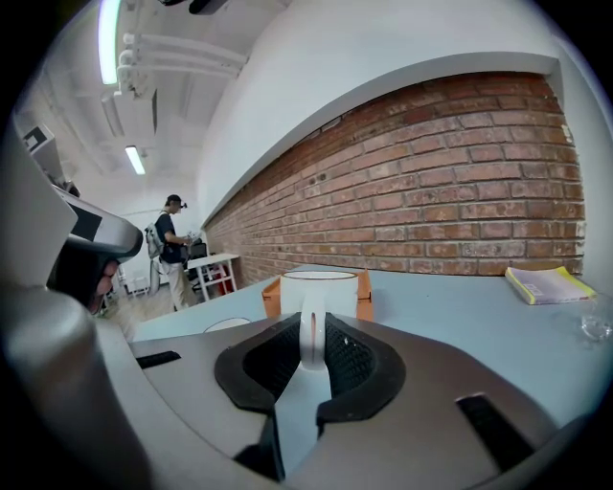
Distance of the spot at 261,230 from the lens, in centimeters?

The spot at 261,230 sits about 115.5cm away.

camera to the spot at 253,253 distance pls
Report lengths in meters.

Somewhere near 1.338m.

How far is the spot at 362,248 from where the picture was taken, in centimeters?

I'd say 56.9cm.

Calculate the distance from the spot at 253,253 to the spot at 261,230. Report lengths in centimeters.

My estimate is 31.0cm.

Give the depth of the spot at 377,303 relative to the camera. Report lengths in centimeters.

About 32.1cm.

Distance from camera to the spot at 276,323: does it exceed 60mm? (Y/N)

Y

